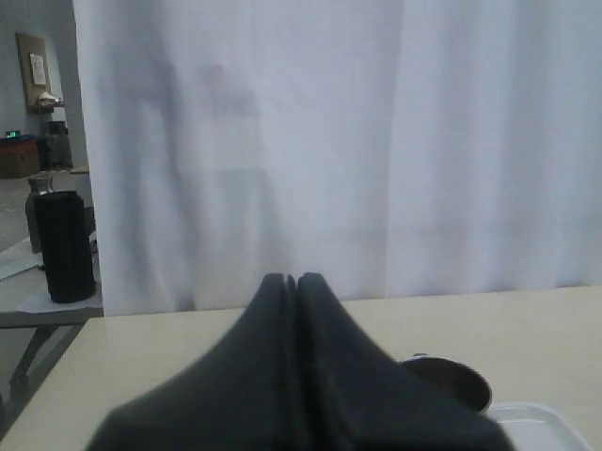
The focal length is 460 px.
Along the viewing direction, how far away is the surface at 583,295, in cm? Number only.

72.2

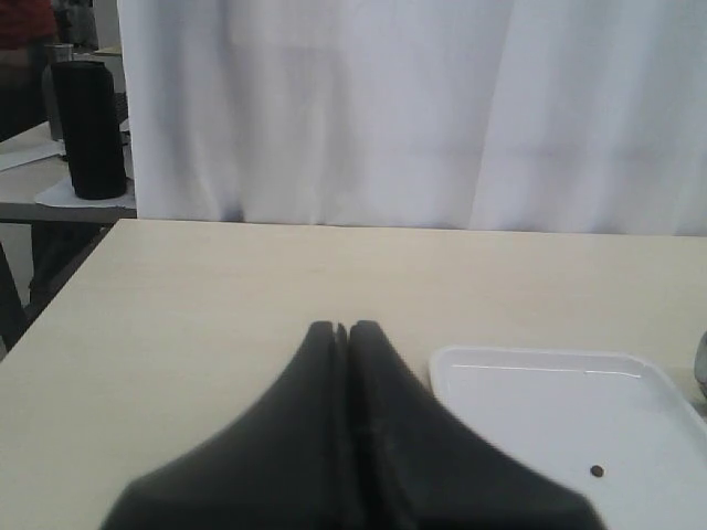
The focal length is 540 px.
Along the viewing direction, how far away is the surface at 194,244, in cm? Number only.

60.1

